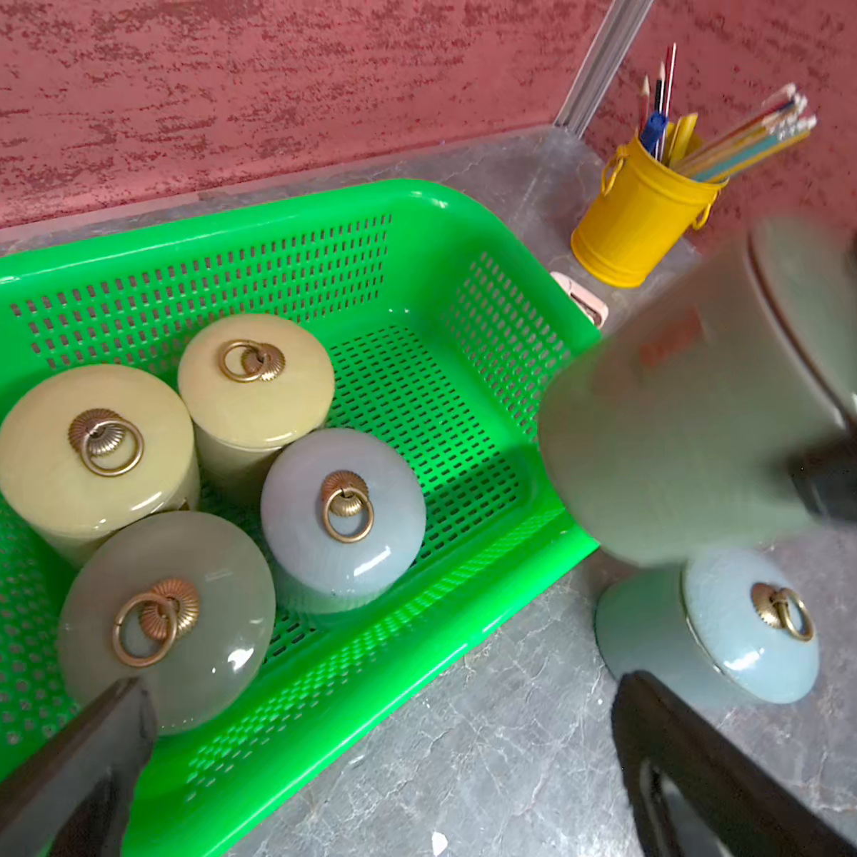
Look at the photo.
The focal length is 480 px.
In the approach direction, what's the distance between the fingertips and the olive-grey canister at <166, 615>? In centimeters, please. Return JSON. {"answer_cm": 7.0}
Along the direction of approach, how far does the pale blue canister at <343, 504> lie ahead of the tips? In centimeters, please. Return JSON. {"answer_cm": 12.2}
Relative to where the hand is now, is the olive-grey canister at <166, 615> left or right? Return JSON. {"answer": "left"}
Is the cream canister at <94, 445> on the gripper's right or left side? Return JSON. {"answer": "left"}
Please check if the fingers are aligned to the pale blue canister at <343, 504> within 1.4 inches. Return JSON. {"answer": false}
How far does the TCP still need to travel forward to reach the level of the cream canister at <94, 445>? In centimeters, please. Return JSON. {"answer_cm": 12.0}
